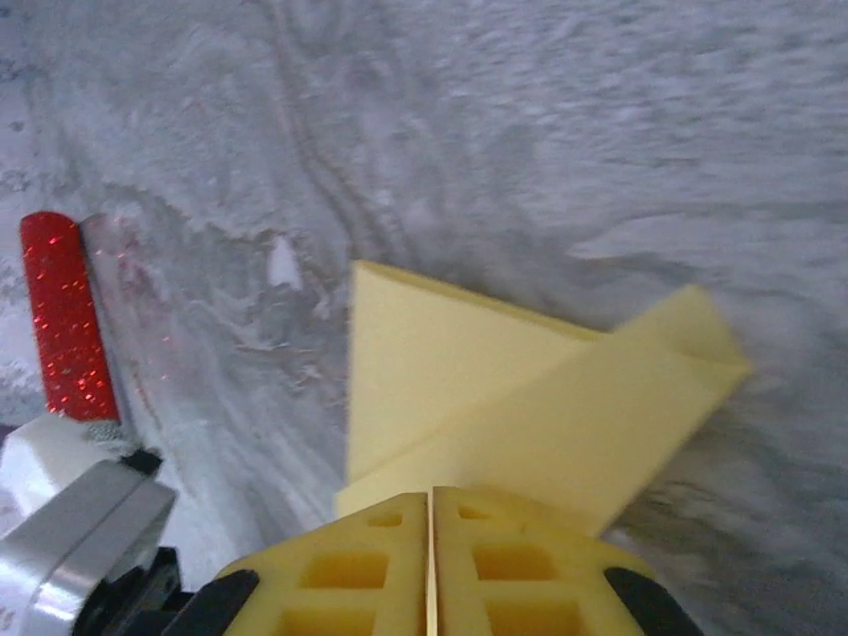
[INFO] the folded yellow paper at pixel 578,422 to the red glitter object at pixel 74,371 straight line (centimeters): 36.5
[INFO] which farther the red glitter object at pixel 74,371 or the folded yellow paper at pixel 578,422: red glitter object
